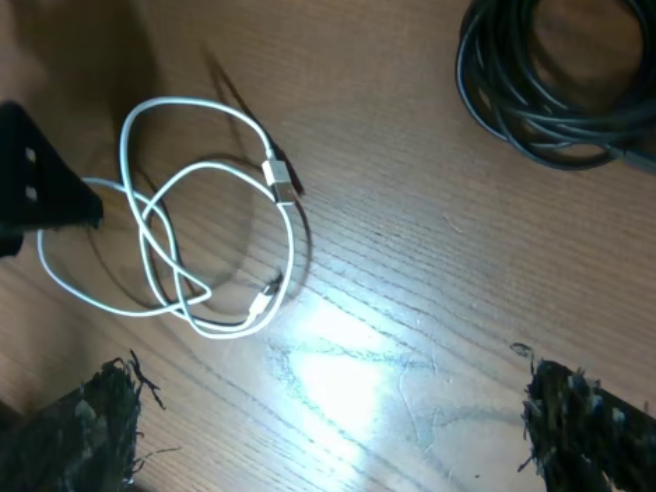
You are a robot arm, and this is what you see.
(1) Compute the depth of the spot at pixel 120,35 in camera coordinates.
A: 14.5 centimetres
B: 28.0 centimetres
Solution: B: 28.0 centimetres
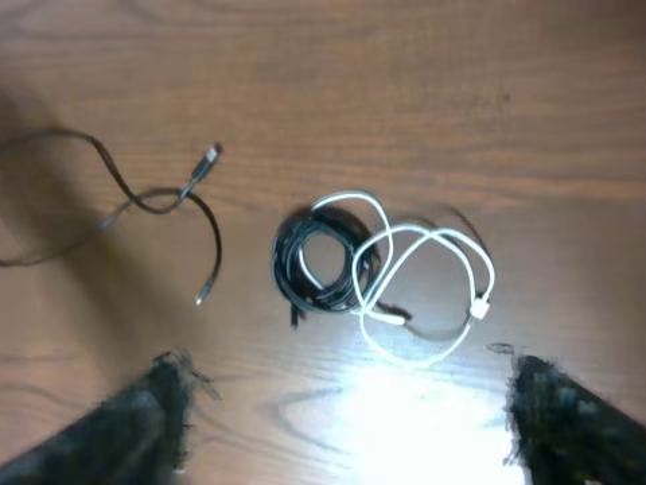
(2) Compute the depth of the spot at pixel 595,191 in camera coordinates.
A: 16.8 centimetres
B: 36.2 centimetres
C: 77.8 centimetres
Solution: B: 36.2 centimetres
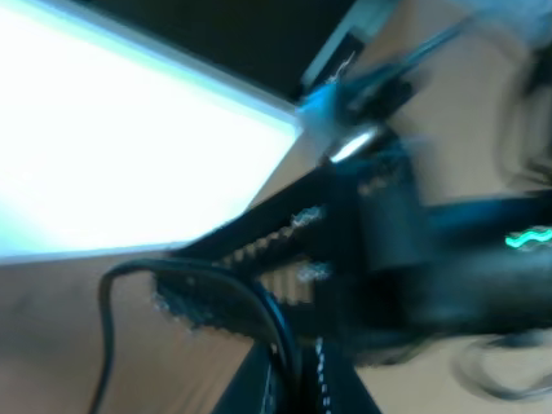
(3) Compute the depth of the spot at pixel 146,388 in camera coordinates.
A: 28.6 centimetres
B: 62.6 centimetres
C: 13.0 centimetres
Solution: B: 62.6 centimetres
